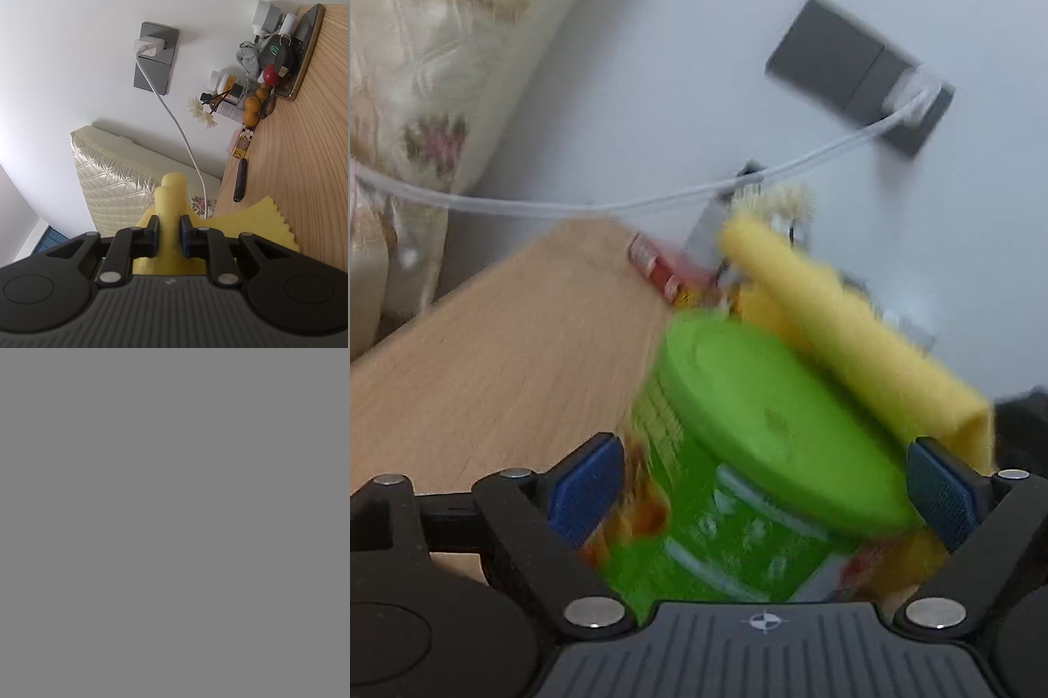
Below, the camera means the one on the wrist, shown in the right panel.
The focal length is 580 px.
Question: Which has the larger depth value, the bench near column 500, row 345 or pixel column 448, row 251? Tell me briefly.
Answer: Looks like pixel column 448, row 251.

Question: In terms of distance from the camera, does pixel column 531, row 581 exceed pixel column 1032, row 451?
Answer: no

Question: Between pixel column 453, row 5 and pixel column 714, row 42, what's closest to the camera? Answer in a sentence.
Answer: I'd say pixel column 453, row 5.

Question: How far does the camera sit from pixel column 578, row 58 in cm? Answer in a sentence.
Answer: That's 48.9 centimetres.

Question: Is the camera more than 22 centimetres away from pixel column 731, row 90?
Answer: yes

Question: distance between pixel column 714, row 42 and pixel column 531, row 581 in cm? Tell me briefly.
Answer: Somewhere around 51.5 centimetres.

